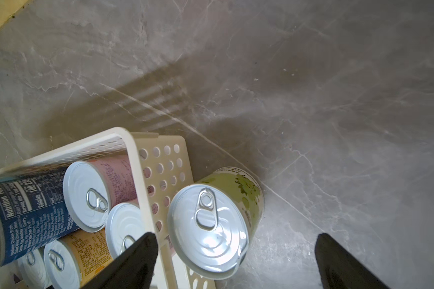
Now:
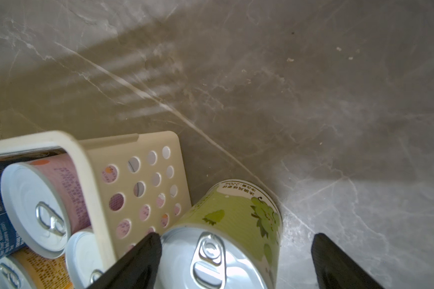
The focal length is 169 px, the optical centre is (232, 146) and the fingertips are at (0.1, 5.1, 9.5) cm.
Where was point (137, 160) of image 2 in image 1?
[157, 149]
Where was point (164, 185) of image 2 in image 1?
[176, 171]
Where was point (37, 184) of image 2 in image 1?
[90, 175]
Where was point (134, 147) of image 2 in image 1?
[155, 141]
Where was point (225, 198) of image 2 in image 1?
[217, 174]
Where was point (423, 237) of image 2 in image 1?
[363, 194]
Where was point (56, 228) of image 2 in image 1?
[100, 207]
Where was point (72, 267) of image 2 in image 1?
[109, 235]
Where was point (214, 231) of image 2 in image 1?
[208, 186]
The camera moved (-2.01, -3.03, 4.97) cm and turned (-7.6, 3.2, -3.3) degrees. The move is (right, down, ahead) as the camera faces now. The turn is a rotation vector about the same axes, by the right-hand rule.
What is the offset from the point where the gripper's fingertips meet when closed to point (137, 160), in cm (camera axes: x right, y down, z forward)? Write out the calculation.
Same point in image 1: (157, 149)
Lens distortion: small
Without the rotation = (157, 149) rotated by (7.6, -3.2, 3.3) degrees = (145, 122)
Disparity in y = 122 - 160 = -38 px
Pixels from centre = 122 - 146 = -24 px
Depth = (focal length * move down - pixels from centre * move ahead) / disparity = (169 * (-3.03) - (-24) * 4.97) / (-38) = (-512.07 - (-119.28)) / (-38) = -392.79 / (-38) = 10.3 cm
Right of the camera = (x - centre x) * depth / focal length = (137 - 232) * 10.3 / 169 = -5.8 cm
Down from the camera = (y - centre y) * depth / focal length = (160 - 146) * 10.3 / 169 = 0.9 cm
From the fingertips = (right, down, depth) - fingertips = (-5.8, 0.9, 10.3) - (0.1, 5.1, 9.5) = (-5.9, -4.2, 0.8) cm
Is that point where the fingertips would close? no
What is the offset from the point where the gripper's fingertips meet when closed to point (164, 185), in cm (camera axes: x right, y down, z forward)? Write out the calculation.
Same point in image 1: (176, 171)
Lens distortion: small
Without the rotation = (176, 171) rotated by (7.6, -3.2, 3.3) degrees = (165, 145)
Disparity in y = 145 - 185 = -40 px
Pixels from centre = 145 - 146 = -1 px
Depth = (focal length * move down - pixels from centre * move ahead) / disparity = (169 * (-3.03) - (-1) * 4.97) / (-40) = (-512.07 - (-4.97)) / (-40) = -507.1 / (-40) = 12.7 cm
Right of the camera: about -5.2 cm
Down from the camera: about 2.8 cm
From the fingertips = (right, down, depth) - fingertips = (-5.2, 2.8, 12.7) - (0.1, 5.1, 9.5) = (-5.3, -2.3, 3.2) cm
Is that point where the fingertips would close? no
